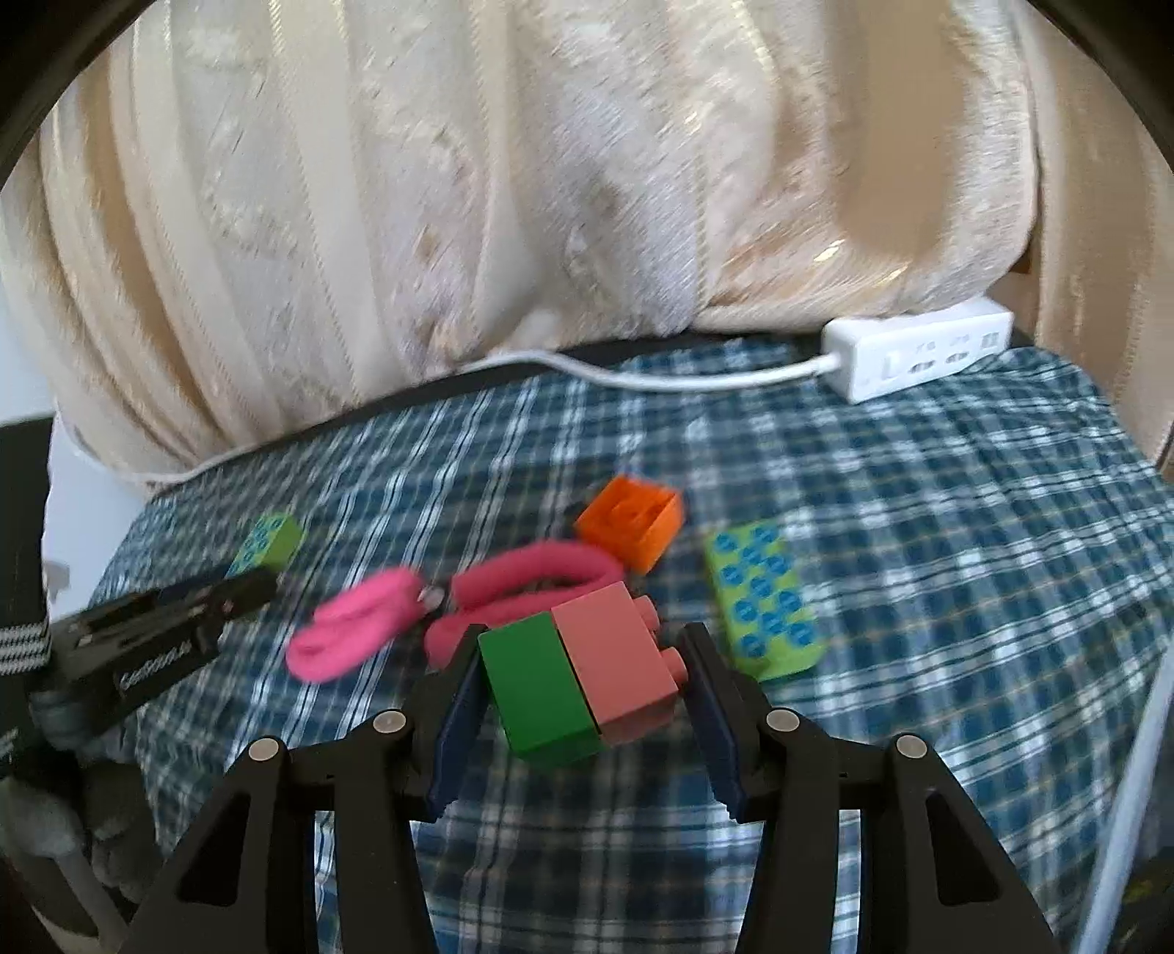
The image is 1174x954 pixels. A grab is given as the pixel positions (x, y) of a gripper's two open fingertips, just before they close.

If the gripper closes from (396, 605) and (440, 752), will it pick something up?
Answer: No

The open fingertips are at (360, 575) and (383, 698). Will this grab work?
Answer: Yes

